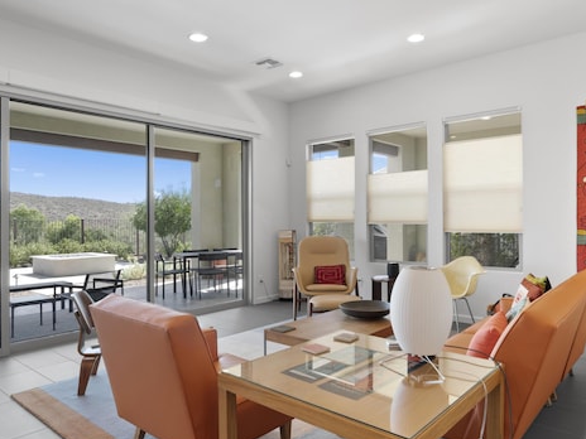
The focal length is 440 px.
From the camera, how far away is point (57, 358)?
13.4 feet

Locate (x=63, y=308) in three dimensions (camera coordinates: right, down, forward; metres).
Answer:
(-2.45, 0.95, 4.81)

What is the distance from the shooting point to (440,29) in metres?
4.27

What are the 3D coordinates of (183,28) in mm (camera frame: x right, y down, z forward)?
(-1048, -1840, 4292)

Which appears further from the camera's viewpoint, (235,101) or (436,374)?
(235,101)

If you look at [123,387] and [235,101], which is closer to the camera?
[123,387]

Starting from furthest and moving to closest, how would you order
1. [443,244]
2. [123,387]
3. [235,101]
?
[235,101], [443,244], [123,387]

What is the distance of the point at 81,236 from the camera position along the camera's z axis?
4.83m

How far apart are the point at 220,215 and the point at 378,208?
7.22 feet

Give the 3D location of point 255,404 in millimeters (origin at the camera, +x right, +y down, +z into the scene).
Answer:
(-177, 886, 2132)

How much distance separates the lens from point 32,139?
14.7 ft

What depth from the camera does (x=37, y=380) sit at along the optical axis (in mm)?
3516

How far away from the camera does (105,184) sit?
5.04m

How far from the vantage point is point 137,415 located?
229 cm

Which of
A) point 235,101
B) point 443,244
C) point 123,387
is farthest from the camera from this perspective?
point 235,101

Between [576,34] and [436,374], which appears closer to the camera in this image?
[436,374]

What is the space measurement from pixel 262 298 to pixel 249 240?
899 millimetres

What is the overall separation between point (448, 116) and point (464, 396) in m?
4.26

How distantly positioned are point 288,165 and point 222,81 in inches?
68.3

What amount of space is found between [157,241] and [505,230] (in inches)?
160

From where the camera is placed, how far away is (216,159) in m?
6.25

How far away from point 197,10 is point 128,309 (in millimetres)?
2916

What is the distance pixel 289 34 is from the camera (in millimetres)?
4441
